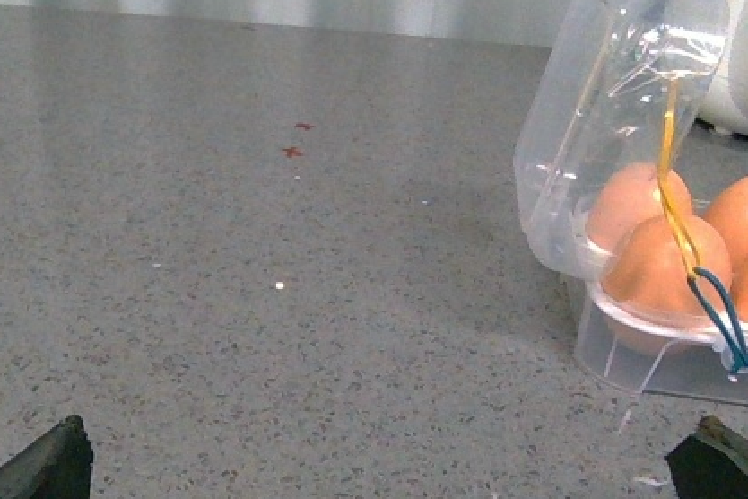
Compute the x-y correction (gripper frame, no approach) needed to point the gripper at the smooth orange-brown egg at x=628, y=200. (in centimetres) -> 10.7 cm to the right / 3.4 cm down
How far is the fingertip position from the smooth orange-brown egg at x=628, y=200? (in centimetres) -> 20.4 cm
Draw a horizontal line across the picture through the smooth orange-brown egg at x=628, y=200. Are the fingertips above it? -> no
